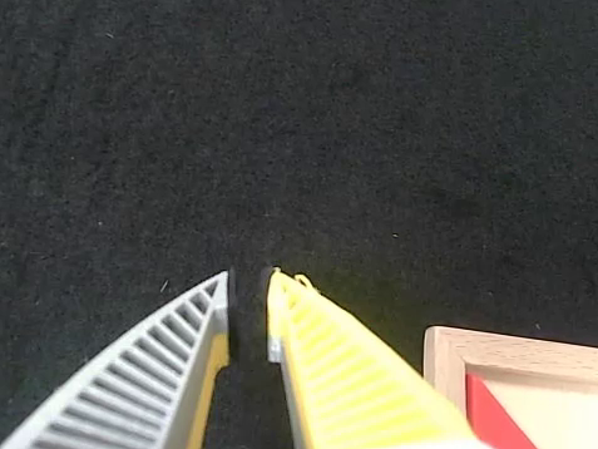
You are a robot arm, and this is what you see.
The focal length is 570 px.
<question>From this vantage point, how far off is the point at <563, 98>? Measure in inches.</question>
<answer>9.1 inches from the camera.</answer>
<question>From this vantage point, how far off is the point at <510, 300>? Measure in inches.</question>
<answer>7.7 inches from the camera.</answer>
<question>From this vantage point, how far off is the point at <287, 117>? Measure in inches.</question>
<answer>8.1 inches from the camera.</answer>
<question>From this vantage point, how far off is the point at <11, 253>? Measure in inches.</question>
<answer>6.7 inches from the camera.</answer>
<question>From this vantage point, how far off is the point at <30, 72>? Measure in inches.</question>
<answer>7.6 inches from the camera.</answer>
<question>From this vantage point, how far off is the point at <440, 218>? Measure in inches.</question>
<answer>7.9 inches from the camera.</answer>
